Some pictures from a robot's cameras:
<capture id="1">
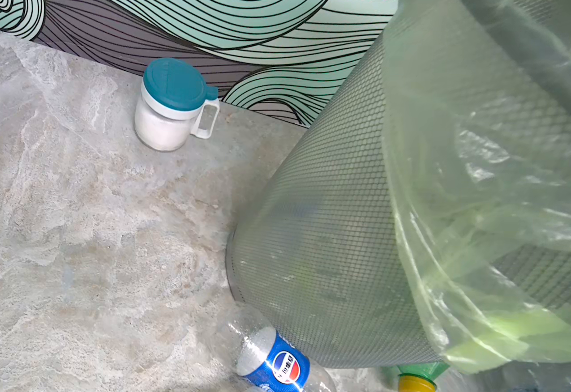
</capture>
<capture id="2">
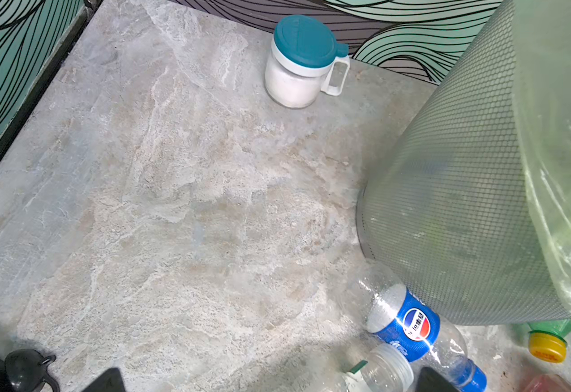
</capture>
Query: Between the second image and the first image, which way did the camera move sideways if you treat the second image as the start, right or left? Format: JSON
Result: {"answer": "right"}
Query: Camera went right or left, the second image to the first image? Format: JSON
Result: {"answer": "right"}
